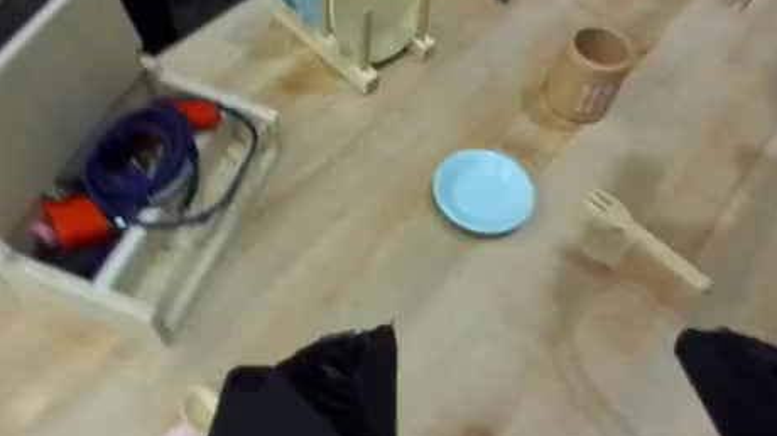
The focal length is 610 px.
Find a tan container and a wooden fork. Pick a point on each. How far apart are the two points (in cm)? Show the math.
Tan container: pixel (588, 75), depth: about 49.4 cm
Wooden fork: pixel (657, 249), depth: about 47.9 cm
Difference in the image plane: about 14.9 cm
Depth difference = 49.4 - 47.9 = 1.5 cm
Distance = sqrt(difference in the image plane^2 + depth difference^2) = sqrt(14.9^2 + 1.5^2) = 15.0 cm
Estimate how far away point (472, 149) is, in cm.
50.9
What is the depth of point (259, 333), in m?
0.414
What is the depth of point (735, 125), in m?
0.554
